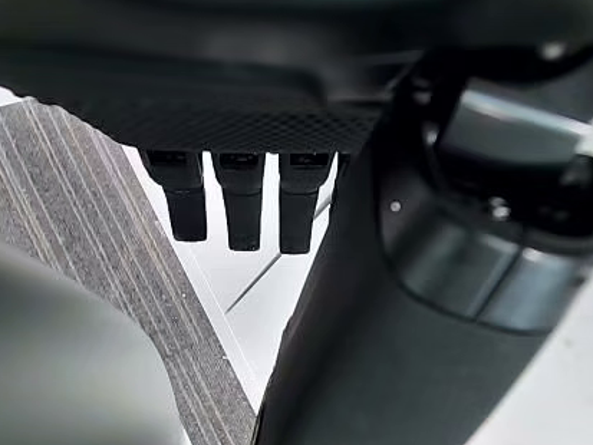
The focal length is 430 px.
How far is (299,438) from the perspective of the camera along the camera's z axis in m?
0.061

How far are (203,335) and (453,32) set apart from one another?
619 mm

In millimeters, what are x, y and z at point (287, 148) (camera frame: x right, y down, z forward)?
(-1, -14, 83)

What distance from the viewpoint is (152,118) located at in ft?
0.235

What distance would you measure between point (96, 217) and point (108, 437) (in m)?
0.562

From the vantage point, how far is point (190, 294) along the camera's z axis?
633 mm

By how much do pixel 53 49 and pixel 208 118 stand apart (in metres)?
0.026

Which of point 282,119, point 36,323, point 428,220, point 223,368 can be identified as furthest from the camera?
point 223,368

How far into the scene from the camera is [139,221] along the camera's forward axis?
0.650 m

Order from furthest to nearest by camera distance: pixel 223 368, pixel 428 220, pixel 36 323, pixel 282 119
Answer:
pixel 223 368 > pixel 36 323 > pixel 282 119 > pixel 428 220

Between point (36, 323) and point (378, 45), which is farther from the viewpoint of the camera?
point (36, 323)

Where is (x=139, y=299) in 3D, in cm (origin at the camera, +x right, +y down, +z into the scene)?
(-22.7, 11.2, 60.8)

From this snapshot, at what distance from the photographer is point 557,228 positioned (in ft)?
0.147

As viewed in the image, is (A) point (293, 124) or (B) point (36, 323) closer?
(A) point (293, 124)

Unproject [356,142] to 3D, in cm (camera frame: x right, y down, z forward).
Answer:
(1.1, -1.4, 8.0)

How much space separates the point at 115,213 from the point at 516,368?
26.19 inches

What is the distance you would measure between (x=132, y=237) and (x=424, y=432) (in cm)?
63.8

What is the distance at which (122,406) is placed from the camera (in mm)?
101

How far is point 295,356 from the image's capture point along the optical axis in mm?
59

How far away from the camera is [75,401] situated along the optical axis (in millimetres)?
123

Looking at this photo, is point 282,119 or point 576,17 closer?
point 576,17

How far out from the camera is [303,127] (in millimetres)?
74
